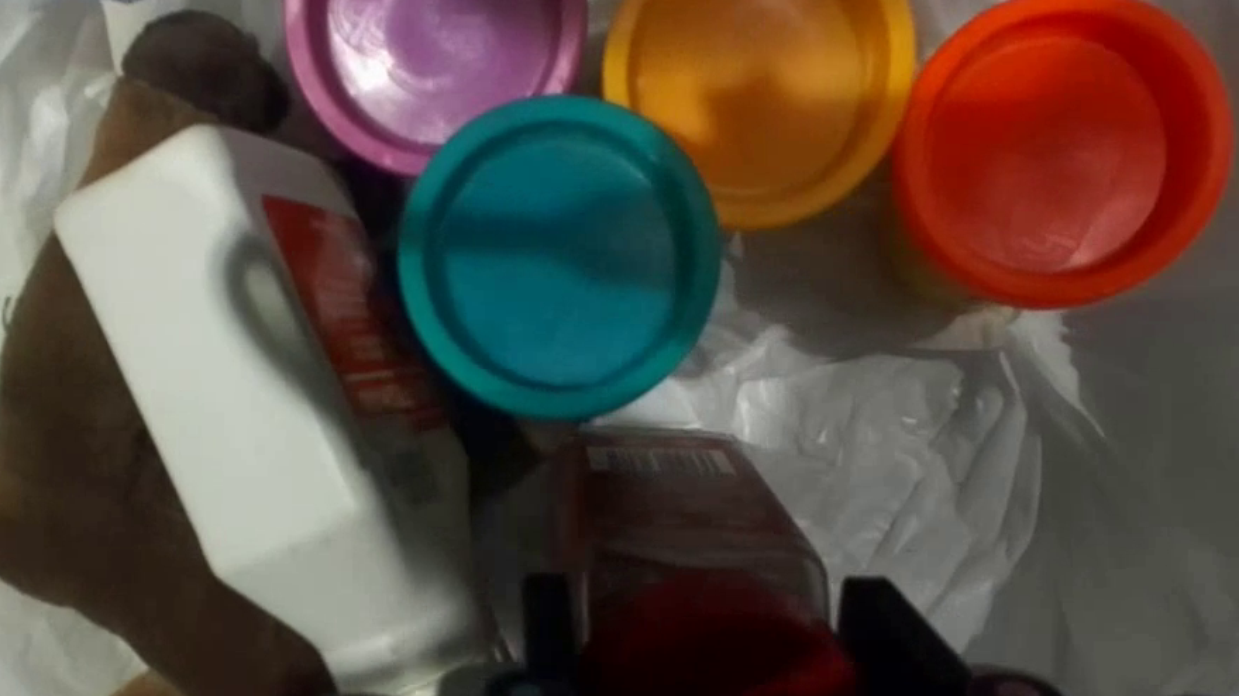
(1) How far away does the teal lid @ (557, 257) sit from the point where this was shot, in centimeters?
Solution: 16.0 centimeters
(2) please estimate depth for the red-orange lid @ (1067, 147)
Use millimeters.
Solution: 172 millimeters
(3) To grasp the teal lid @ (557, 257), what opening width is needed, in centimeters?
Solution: 4.9 centimeters
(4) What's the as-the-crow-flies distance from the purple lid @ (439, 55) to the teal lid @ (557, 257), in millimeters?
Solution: 45 millimeters
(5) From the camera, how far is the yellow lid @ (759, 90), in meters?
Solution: 0.173 meters
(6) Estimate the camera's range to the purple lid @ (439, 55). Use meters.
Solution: 0.176 meters
